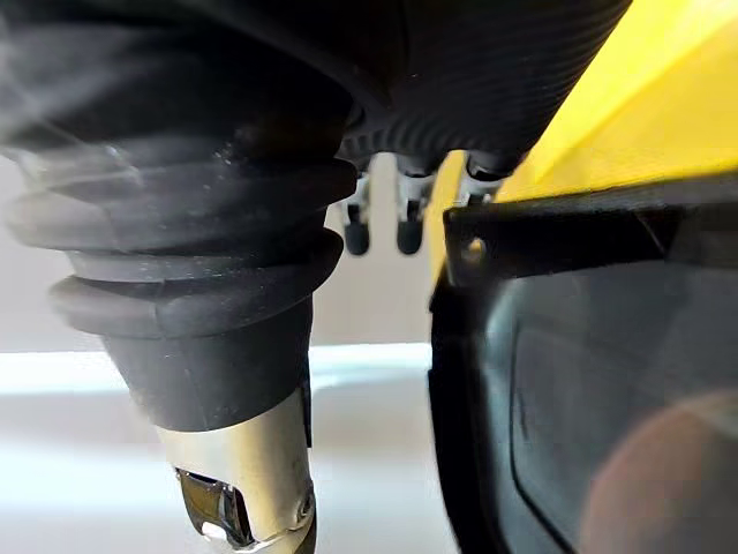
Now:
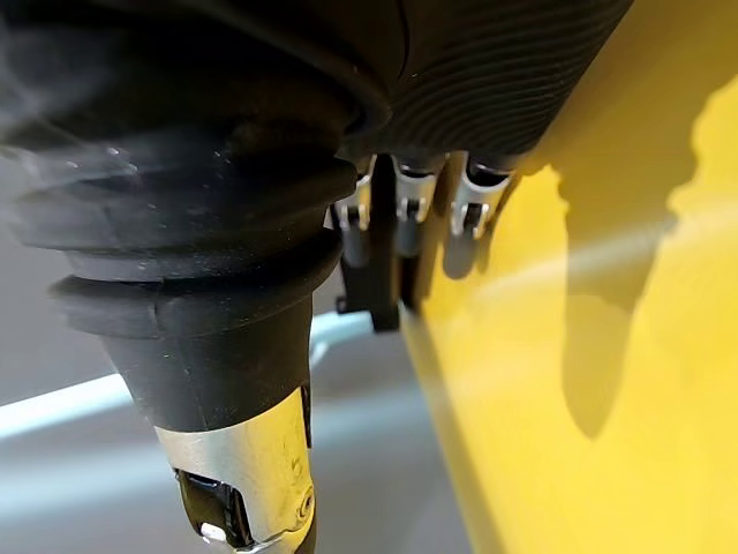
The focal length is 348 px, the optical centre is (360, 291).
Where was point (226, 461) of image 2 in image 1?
moved
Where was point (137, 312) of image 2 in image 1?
on the gripper
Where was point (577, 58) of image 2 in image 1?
on the gripper
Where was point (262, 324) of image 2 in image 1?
on the gripper
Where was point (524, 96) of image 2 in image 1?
on the gripper
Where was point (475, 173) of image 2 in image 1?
on the gripper
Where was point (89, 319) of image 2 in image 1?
on the gripper
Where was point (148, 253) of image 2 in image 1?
on the gripper
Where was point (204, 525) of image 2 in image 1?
on the gripper
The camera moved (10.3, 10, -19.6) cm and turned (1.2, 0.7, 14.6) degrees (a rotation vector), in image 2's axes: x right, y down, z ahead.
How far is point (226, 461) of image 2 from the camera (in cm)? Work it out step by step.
Match in image 1: it moved, so can't triangulate
Depth by eye ≈ 8.8 cm
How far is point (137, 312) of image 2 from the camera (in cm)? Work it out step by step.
Match in image 1: it moves with the camera, so can't triangulate
Depth by eye ≈ 6.0 cm
